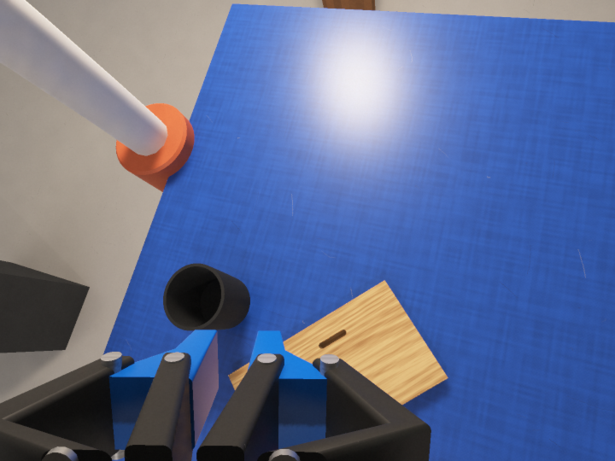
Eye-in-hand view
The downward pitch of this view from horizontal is 70 deg.
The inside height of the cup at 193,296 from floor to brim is 57 millimetres.
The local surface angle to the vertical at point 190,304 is 2 deg.
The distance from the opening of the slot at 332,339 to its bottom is 10 millimetres.
